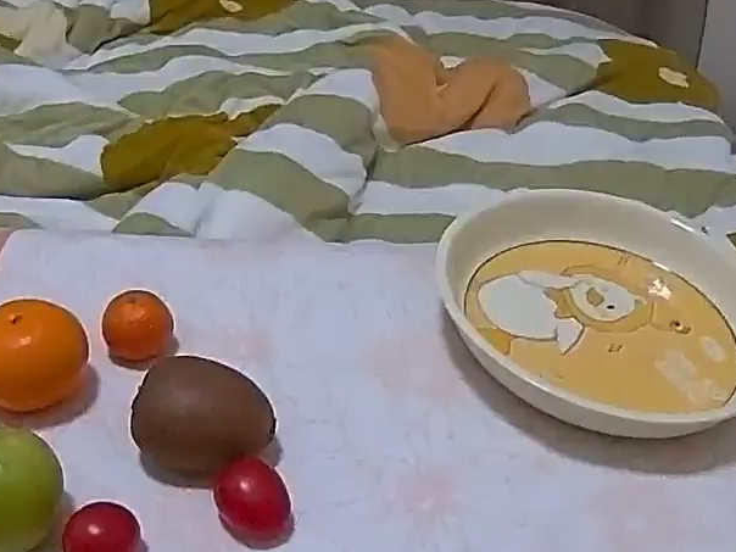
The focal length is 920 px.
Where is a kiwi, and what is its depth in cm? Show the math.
Location: (205, 416)
Edges: (132, 402), (273, 437)
Size in pixels = √((273 - 132)² + (437 - 402)²) = 145 px
Actual size ≈ 6.4 cm
Distance from the camera = focal length · actual size / size in pixels = 920 · 6.4 / 145 = 40.6 cm
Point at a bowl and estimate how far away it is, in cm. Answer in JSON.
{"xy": [603, 311], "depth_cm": 50.2}
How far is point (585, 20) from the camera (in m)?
1.380
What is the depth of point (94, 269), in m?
0.513
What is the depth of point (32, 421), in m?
0.426
